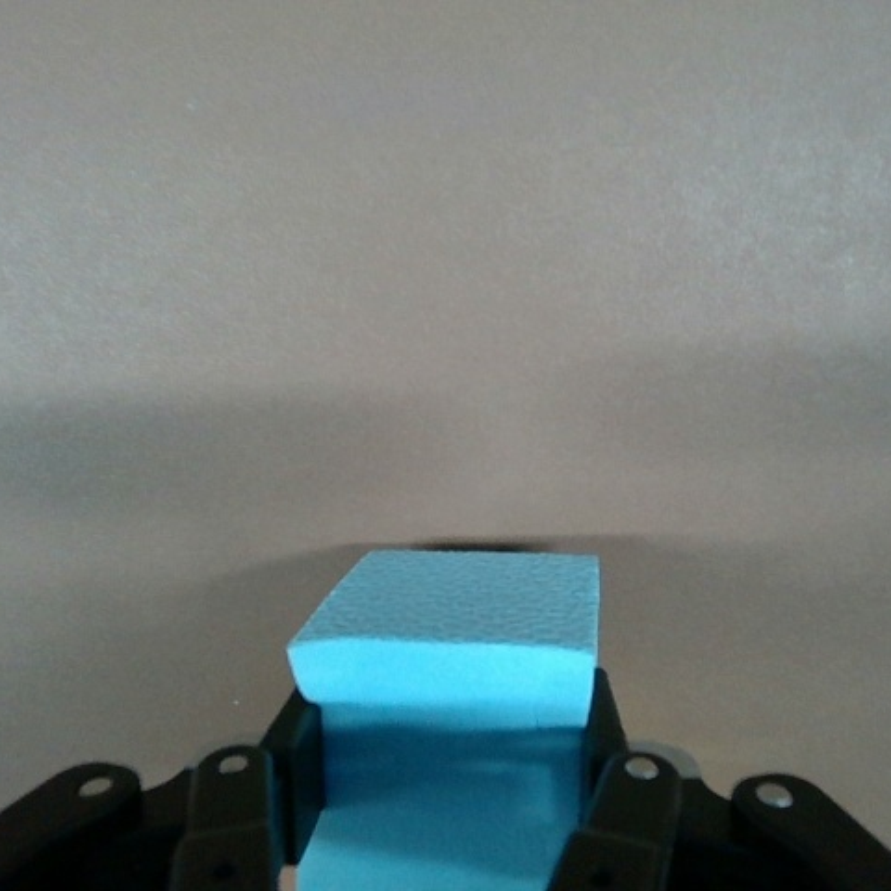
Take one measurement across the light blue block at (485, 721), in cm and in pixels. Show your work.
Real size ≈ 4.9 cm
Edge pixels: (323, 721), (585, 721)
Apparent size = 585 − 323 = 262 px
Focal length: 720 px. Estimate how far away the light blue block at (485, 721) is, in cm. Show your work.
Depth = focal length × real size / apparent size = 720 × 4.9 / 262 = 13.5 cm
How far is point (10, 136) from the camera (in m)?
0.19
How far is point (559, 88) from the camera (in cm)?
18.8
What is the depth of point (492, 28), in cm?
18.5
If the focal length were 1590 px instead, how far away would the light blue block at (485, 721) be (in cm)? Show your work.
Depth = focal length × real size / apparent size = 1590 × 4.9 / 262 = 29.7 cm
